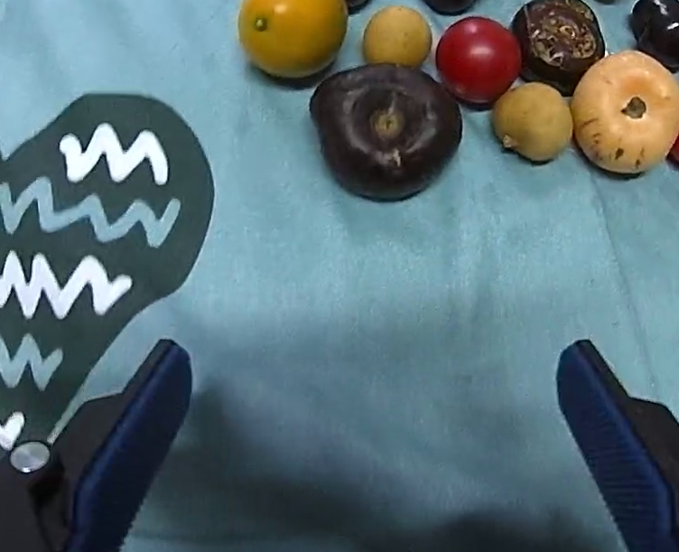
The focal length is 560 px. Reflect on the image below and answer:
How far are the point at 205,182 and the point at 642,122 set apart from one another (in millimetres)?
153

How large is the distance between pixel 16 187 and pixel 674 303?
9.35 inches

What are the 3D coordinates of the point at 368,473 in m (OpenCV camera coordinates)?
(0.008, 0.058, 0.156)

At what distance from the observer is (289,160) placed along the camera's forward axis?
18.2cm

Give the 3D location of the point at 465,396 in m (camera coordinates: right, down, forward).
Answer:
(0.038, 0.037, 0.164)

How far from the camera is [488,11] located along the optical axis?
20.8 cm

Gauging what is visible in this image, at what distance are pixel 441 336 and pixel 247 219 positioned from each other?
0.071m

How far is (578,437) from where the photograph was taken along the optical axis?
10.5cm

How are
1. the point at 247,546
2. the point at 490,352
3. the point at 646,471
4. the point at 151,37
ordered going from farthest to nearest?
the point at 151,37 > the point at 490,352 > the point at 247,546 > the point at 646,471

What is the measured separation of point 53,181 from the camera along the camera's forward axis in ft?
0.561

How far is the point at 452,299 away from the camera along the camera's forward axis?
0.565ft

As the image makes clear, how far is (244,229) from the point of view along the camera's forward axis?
0.570ft

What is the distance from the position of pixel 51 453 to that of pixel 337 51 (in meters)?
0.154

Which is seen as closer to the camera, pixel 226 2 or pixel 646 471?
pixel 646 471

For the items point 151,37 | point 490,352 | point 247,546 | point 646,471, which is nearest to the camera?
point 646,471

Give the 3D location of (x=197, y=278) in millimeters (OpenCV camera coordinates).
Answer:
(-44, 1, 168)

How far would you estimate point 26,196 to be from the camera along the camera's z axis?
0.168 meters

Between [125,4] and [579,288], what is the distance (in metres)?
0.206

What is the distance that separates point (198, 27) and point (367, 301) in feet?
0.406

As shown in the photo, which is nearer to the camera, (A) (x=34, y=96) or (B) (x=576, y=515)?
(B) (x=576, y=515)

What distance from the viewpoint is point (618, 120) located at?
0.556ft

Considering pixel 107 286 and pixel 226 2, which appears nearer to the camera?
pixel 107 286

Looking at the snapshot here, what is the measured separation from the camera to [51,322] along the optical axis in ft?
0.523
